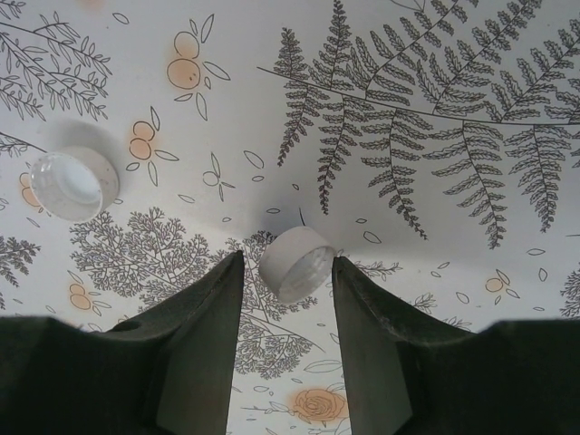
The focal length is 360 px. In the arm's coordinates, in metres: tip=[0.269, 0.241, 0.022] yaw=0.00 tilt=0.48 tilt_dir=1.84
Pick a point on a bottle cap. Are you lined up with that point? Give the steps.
Bottle cap: at (296, 263)
Where the gripper would land: (287, 261)
Gap right in the picture ≈ 0.006 m
Gap up in the picture ≈ 0.006 m
Picture right, in the arm's axes = (cos(yaw), sin(yaw)) = (cos(0.00), sin(0.00)) = (1.000, 0.000)
Picture up, in the arm's axes = (-sin(yaw), cos(yaw)) = (0.000, 1.000)
Move = gap right × picture right + gap up × picture up = 0.006 × (1.000, 0.000) + 0.006 × (0.000, 1.000) = (0.006, 0.006) m
Goal = tip + move = (0.269, 0.241) + (0.006, 0.006) = (0.275, 0.247) m
Length of the move = √(0.006² + 0.006²) = 0.008 m
Lined up (within 0.02 m)? 0.008 < 0.02, so yes
